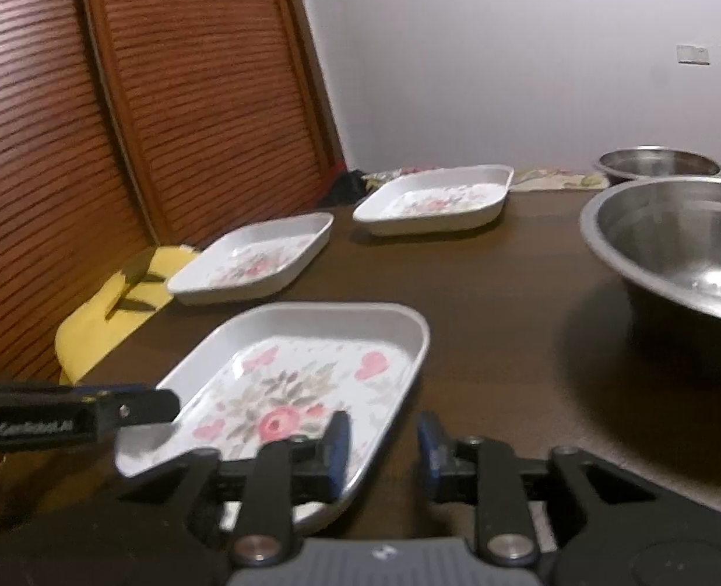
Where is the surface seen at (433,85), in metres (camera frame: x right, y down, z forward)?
(0.350, -1.047, 1.969)

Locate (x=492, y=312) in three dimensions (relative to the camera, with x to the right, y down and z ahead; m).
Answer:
(0.077, 0.011, 0.245)

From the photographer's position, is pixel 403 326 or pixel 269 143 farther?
pixel 269 143

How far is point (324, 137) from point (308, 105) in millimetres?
121

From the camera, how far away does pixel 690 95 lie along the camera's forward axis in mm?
1399

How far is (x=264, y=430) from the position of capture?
0.176 m

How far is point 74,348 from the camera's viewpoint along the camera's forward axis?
0.586m

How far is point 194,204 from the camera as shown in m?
0.959

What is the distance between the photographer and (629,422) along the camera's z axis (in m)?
0.146

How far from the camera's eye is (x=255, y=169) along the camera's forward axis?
113.8cm

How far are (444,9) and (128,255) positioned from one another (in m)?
1.806

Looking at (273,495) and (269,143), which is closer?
(273,495)

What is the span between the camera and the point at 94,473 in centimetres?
20.0

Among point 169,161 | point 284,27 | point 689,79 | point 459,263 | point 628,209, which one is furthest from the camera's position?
point 689,79

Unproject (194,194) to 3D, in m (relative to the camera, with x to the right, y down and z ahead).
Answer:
(-0.397, -0.238, 0.960)

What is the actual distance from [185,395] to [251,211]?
0.995 meters

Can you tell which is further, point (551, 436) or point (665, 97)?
point (665, 97)

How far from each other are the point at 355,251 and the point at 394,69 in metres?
1.976

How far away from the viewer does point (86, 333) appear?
2.016ft

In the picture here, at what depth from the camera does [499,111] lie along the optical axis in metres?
1.892

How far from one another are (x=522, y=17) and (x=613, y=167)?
1778mm

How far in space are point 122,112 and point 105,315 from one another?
0.429 meters

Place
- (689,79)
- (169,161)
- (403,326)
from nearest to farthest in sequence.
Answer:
(403,326) < (169,161) < (689,79)
